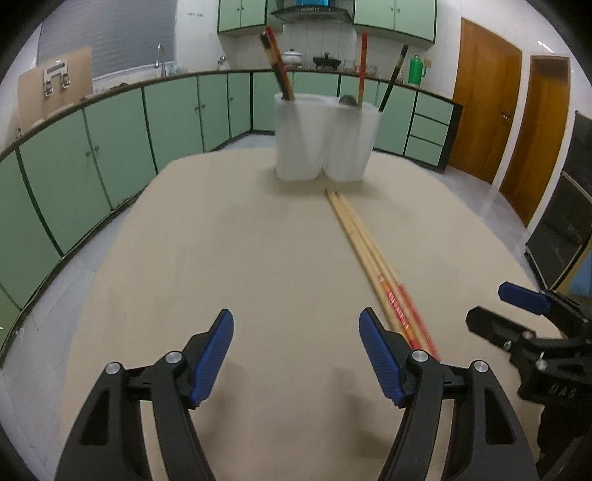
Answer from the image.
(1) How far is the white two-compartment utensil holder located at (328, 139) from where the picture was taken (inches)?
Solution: 11.2 in from the camera.
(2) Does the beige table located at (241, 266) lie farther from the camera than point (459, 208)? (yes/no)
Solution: no
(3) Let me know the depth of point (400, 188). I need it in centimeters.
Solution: The camera is 33.4 cm from point (400, 188).
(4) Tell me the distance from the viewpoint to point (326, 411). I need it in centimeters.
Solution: 11.5 cm, roughly.
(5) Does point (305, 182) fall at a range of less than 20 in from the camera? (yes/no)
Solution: yes
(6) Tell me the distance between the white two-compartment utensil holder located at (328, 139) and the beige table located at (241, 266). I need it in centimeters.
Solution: I get 21.1 cm.
